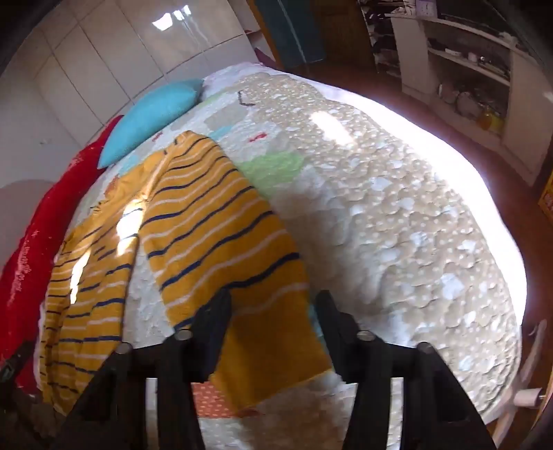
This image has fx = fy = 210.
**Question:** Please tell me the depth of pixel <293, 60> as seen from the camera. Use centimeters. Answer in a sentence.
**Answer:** The z-distance from the camera to pixel <293, 60> is 219.9 centimeters.

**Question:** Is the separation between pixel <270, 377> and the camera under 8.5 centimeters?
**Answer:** No.

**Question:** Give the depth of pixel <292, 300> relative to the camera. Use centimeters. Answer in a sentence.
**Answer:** Pixel <292, 300> has a depth from the camera of 13.1 centimeters.

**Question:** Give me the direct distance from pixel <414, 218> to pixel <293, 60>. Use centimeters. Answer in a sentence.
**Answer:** The vector from pixel <414, 218> to pixel <293, 60> has a length of 322.4 centimeters.

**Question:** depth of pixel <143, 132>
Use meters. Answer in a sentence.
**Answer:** Looking through the camera, pixel <143, 132> is about 0.548 meters away.

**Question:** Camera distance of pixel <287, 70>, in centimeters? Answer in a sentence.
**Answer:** Pixel <287, 70> appears at a camera distance of 228.5 centimeters.

